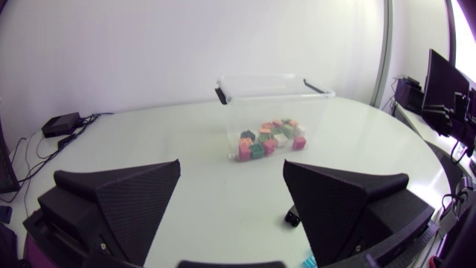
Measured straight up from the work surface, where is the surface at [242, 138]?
Its height is 7.7 cm.

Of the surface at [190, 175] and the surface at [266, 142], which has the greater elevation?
It's the surface at [266, 142].

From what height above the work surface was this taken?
It's 29.6 cm up.

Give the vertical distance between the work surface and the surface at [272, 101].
It's 17.2 cm up.

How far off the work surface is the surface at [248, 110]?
Its height is 15.1 cm.

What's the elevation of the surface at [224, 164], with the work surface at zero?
It's 0.0 cm up.

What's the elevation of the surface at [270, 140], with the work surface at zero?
It's 5.8 cm up.

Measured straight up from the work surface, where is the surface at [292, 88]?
Its height is 13.6 cm.

